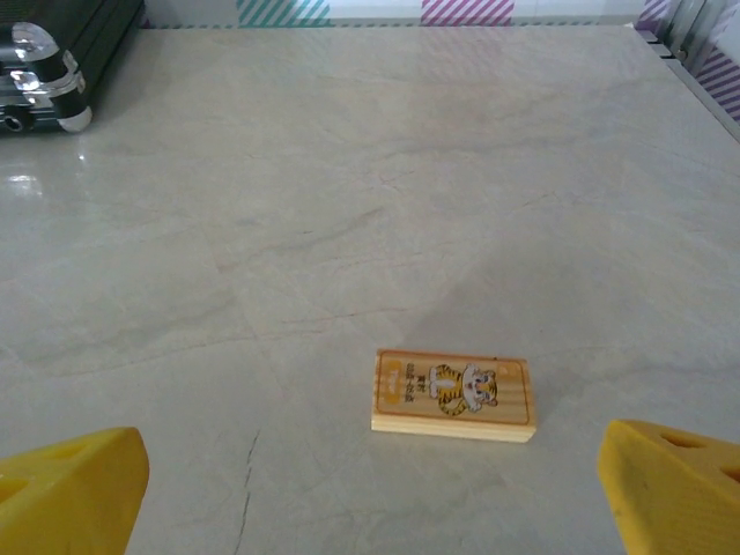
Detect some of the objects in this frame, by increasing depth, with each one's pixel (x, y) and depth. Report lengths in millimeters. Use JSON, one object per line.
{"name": "wooden tiger block", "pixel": [439, 394], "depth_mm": 172}
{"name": "black case", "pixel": [54, 54], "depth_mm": 265}

